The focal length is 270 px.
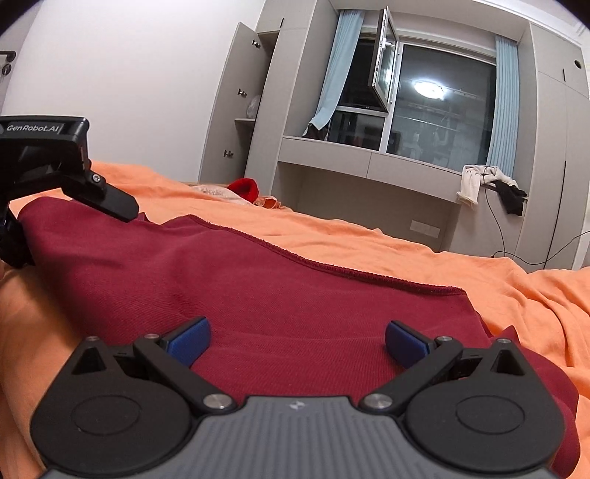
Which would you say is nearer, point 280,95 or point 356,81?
point 280,95

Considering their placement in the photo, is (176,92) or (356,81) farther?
(356,81)

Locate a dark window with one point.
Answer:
(442, 107)

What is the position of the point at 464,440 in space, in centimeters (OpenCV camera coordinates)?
(3.6, 4.0, 4.2)

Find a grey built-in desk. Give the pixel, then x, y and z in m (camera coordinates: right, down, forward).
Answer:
[368,162], at (0.474, -0.645, 1.732)

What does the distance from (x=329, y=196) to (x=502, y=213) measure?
1457 mm

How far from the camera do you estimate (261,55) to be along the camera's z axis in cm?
204.4

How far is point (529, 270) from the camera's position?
1.349m

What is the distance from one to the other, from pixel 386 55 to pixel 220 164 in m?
1.749

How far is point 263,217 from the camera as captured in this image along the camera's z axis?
57.3cm

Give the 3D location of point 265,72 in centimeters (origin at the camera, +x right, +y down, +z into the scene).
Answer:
(-32.3, -178.8, 218.8)

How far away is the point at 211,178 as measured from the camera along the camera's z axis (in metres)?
2.160

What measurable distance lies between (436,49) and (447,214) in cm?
171.0

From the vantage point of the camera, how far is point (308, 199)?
2465mm

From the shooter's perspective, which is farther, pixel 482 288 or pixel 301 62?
pixel 301 62

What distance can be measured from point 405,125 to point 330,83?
32.63 inches

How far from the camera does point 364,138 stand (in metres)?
2.416

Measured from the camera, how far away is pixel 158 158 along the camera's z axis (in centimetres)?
165.1

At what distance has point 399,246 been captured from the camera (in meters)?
0.587
